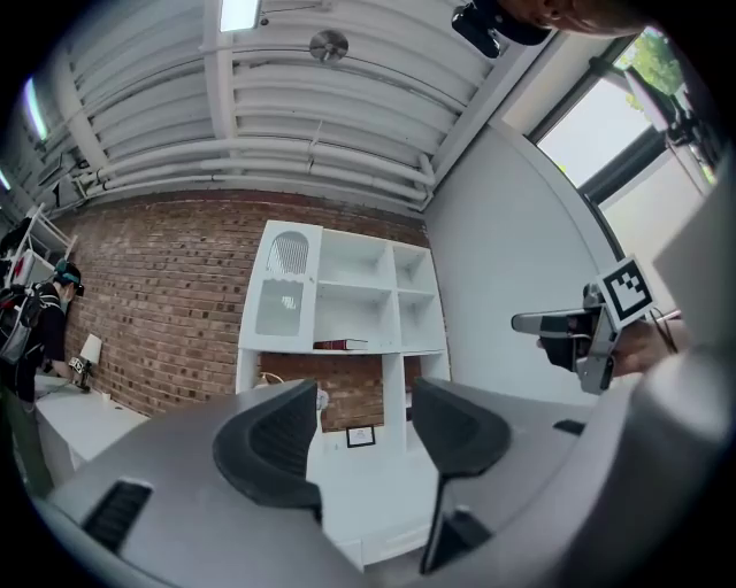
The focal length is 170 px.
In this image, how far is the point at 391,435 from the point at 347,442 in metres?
0.231

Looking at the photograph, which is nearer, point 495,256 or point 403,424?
point 403,424

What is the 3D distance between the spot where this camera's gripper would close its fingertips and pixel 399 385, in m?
0.774

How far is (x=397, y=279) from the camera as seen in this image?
4.085 ft

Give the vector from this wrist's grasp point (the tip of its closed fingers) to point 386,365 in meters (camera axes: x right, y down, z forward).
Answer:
(0.098, 0.344, 0.809)

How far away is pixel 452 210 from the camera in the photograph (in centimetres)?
135.0

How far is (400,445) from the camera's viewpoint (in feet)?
2.164

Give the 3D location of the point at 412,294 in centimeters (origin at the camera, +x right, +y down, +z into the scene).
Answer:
(25.6, 0.2, 98.0)

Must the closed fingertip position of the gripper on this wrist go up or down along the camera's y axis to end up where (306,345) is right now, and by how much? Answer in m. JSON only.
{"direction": "down", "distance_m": 0.153}

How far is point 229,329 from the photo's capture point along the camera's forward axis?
0.845m

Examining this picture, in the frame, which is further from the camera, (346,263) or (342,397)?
(346,263)

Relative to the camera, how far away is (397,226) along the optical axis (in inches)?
61.16

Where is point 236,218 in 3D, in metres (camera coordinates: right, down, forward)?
(-1.007, -0.582, 1.087)

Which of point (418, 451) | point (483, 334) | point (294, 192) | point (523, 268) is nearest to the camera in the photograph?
point (418, 451)

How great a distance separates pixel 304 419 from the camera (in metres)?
0.075

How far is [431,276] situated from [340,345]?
0.700m

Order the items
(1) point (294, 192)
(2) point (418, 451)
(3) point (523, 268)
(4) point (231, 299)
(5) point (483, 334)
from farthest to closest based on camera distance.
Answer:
(1) point (294, 192), (5) point (483, 334), (4) point (231, 299), (3) point (523, 268), (2) point (418, 451)

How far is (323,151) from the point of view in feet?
3.250

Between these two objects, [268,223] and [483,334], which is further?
[483,334]

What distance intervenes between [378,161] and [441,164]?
612 mm

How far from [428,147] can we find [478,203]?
0.765 m

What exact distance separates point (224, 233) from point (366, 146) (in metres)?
1.364

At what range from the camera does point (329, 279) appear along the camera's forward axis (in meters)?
1.070

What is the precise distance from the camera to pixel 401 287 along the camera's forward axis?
1234mm

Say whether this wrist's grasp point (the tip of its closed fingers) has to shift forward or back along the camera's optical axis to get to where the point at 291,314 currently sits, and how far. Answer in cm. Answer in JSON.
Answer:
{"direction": "forward", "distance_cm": 58.6}

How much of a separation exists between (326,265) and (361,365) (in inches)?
26.33

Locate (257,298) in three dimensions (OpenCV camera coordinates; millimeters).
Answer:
(-469, 16, 666)
